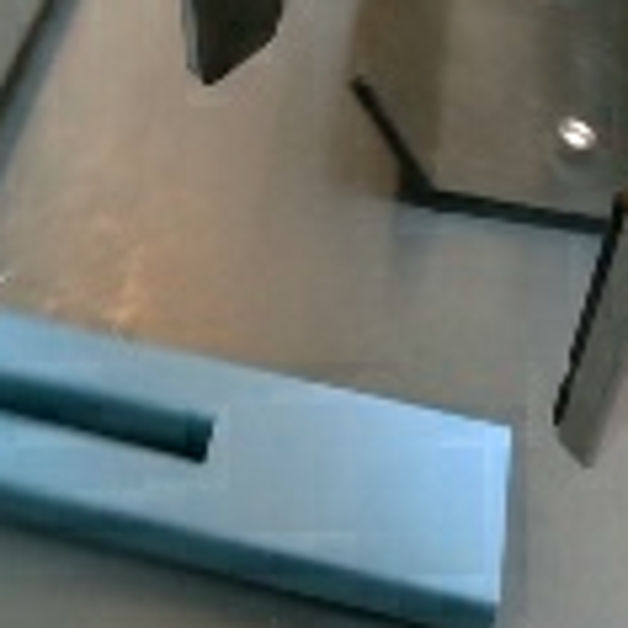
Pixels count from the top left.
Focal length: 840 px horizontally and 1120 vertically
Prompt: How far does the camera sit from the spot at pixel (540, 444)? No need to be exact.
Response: 9 in

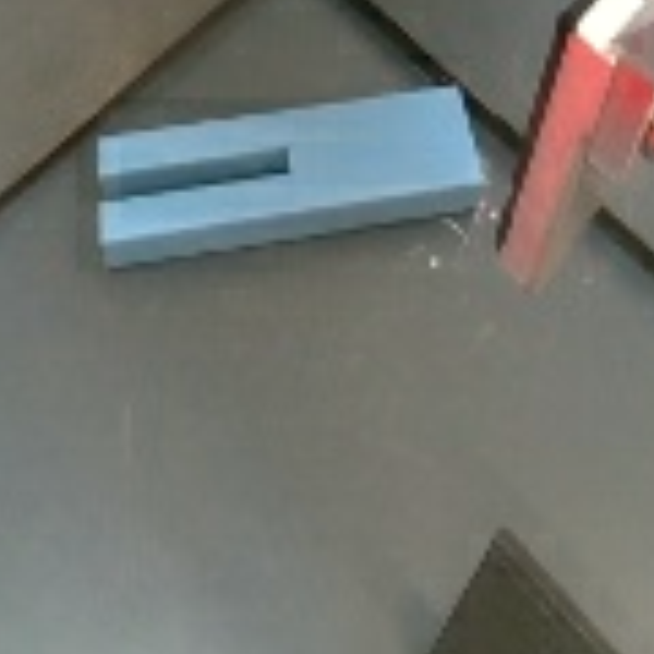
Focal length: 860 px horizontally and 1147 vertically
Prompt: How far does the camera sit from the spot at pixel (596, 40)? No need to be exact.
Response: 4 in

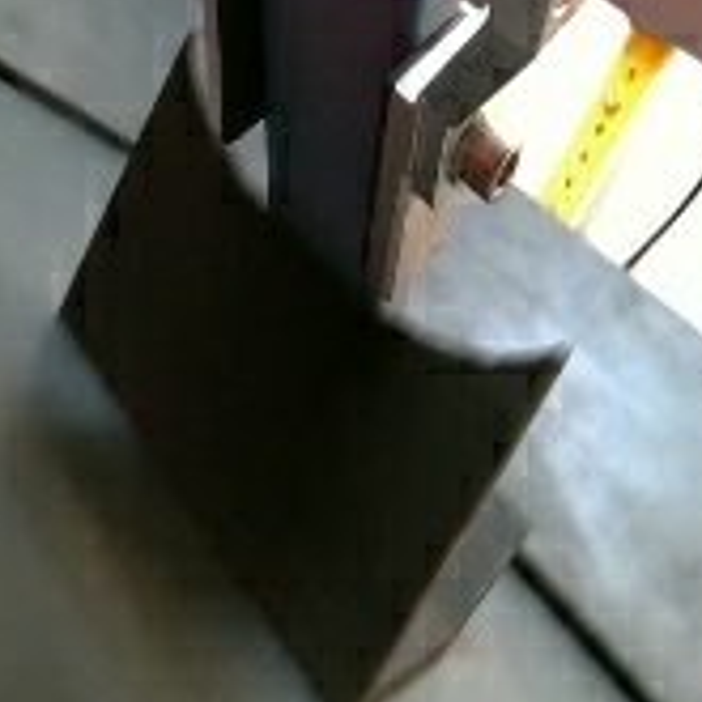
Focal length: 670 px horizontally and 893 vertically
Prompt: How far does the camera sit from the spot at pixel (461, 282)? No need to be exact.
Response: 18 in

